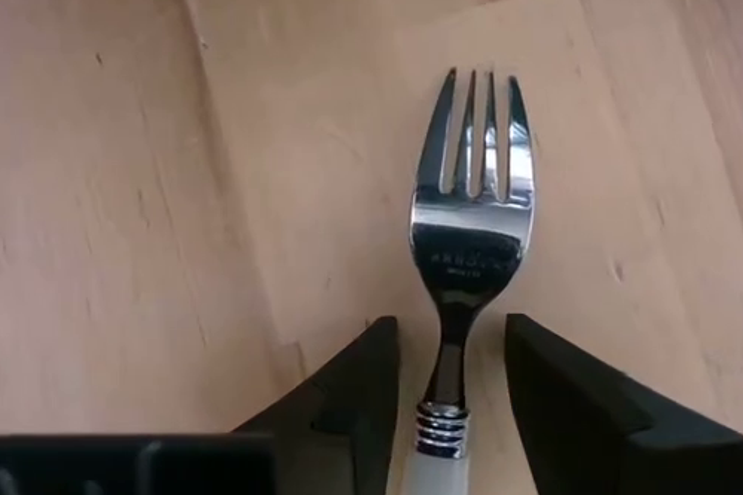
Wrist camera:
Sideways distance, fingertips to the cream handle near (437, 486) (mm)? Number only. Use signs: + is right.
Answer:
-6
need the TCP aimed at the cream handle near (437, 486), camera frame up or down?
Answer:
down
